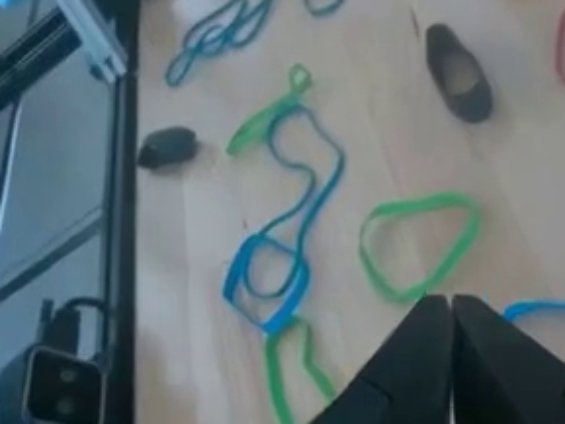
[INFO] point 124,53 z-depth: 59.4cm
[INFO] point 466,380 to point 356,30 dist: 34.6cm
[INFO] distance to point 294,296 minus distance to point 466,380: 23.5cm
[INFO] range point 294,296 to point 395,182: 7.6cm
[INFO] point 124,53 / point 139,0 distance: 8.7cm
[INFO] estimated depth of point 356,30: 40.1cm
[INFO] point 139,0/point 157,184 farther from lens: point 139,0
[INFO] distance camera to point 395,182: 31.7cm
